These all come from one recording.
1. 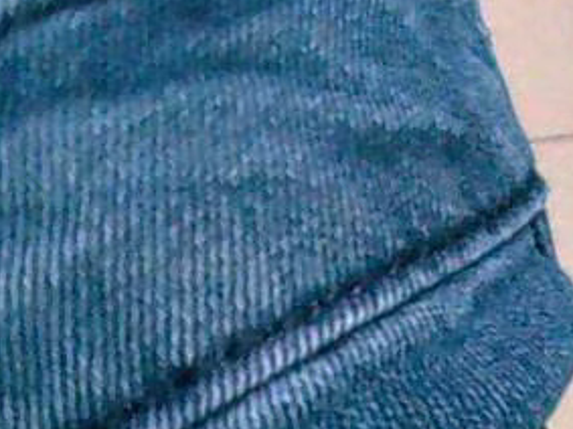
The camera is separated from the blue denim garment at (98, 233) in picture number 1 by 6.1cm.
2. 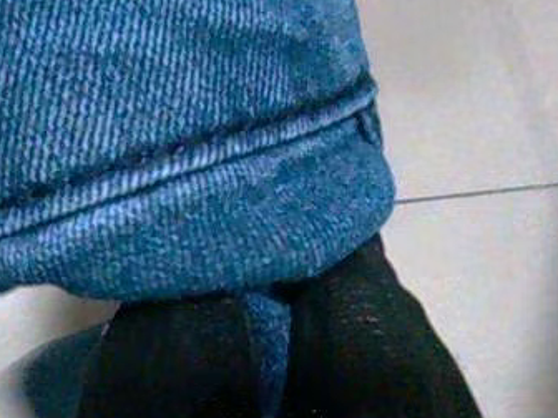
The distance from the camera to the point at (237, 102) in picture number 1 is 6.7cm.
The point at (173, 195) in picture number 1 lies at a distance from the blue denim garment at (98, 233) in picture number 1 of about 0.6cm.
